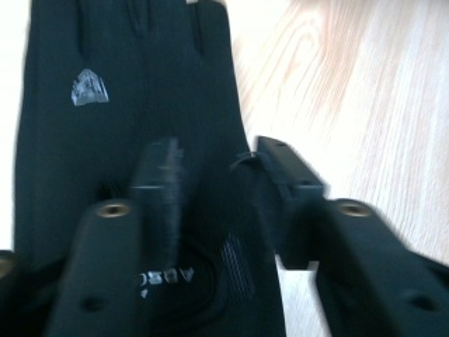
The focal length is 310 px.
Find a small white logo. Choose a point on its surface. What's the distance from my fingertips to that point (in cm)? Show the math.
Where the fingertips would meet: at (208, 155), depth ≈ 10.8 cm
Small white logo: at (89, 93), depth ≈ 15.4 cm
Ahead = object depth - fingertip depth = 15.4 - 10.8 = 4.6 cm
Right of the fingertips ≈ -5.8 cm
Down from the fingertips ≈ -3.3 cm
Distance = √(ahead² + right² + down²) = √(4.6² + (-5.8)² + (-3.3)²) = 8.1 cm
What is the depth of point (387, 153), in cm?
17.5
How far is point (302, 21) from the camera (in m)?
0.204
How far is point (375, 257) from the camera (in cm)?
5.9
